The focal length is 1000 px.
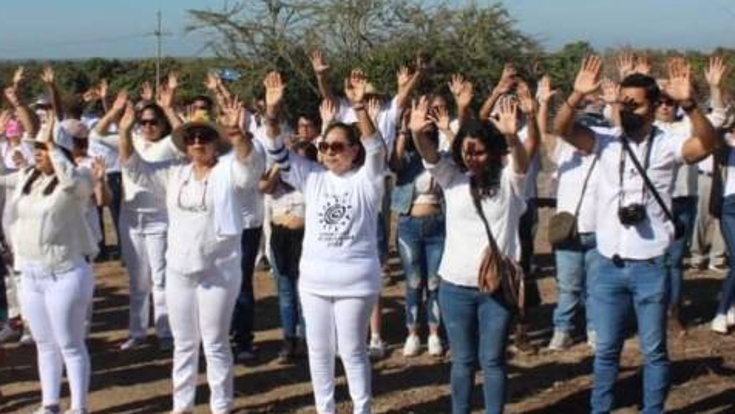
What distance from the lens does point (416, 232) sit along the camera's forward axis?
24.0ft

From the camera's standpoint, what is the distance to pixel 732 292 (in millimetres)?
8157

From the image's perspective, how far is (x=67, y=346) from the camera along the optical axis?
6.04 m

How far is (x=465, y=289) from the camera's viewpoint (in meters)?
5.46

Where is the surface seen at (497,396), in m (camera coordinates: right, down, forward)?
(0.73, 1.05, 5.66)

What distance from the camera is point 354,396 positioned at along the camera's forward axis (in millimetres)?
5882

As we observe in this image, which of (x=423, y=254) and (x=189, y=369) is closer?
(x=189, y=369)

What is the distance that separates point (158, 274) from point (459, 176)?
302 cm

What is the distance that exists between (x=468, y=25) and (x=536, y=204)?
32.3 ft

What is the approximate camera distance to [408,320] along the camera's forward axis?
7.76 metres

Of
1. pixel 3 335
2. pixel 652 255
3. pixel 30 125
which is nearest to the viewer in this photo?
pixel 652 255

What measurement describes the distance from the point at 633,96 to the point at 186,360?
120 inches

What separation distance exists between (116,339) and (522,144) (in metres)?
4.50

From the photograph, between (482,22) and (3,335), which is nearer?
(3,335)

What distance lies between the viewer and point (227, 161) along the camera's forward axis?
19.4 ft

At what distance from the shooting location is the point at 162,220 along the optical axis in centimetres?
745

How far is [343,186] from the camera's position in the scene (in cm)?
565

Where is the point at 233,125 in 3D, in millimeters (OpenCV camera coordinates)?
(-773, -469, 5788)

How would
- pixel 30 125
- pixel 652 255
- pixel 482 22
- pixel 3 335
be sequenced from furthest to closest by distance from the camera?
pixel 482 22, pixel 3 335, pixel 30 125, pixel 652 255

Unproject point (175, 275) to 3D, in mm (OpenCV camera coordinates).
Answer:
(-1147, 409, 5999)

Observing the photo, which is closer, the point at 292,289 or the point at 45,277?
the point at 45,277

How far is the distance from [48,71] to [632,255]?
19.2 feet

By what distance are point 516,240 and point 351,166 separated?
101cm
